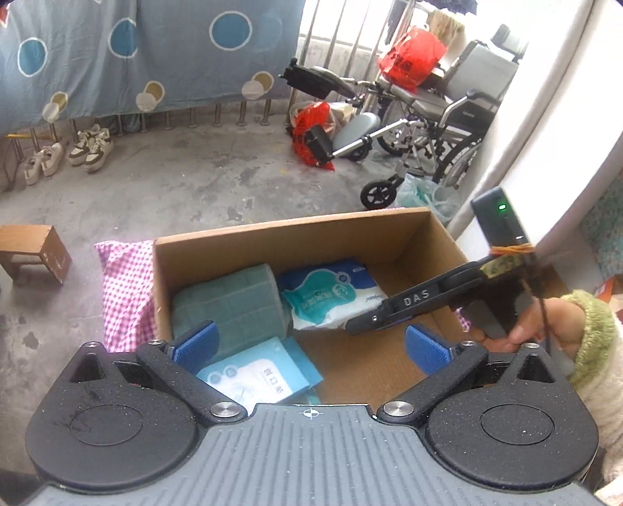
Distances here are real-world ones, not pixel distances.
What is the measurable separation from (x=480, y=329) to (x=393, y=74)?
1.251 metres

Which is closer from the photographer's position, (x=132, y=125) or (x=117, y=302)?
(x=117, y=302)

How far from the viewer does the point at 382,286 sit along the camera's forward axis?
16.75 inches

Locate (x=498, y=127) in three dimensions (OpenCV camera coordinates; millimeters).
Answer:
(730, -507, 892)

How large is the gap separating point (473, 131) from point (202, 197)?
1.202m

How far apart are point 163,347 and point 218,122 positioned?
1.696m

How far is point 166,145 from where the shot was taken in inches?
51.30

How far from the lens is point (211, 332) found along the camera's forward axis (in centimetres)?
12.5

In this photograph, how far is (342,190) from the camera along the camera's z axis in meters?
1.359

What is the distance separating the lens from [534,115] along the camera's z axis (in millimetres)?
695

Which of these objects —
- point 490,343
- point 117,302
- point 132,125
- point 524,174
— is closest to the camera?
point 490,343

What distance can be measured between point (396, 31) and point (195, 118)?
1.276 m

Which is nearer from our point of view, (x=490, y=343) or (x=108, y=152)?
(x=490, y=343)

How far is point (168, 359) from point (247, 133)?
64.84 inches

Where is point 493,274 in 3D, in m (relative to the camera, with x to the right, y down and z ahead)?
(0.145, 0.014, 0.202)

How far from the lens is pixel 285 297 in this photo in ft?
1.116

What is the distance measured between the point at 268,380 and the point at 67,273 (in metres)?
0.956

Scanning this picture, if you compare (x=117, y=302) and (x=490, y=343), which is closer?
(x=490, y=343)

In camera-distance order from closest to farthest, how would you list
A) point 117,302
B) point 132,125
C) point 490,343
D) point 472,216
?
1. point 490,343
2. point 117,302
3. point 472,216
4. point 132,125

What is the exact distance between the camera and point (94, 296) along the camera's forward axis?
0.748m

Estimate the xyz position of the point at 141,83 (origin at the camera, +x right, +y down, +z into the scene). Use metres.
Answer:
(-0.856, -0.875, 1.087)

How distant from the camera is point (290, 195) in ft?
4.121

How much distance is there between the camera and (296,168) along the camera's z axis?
1.394 meters
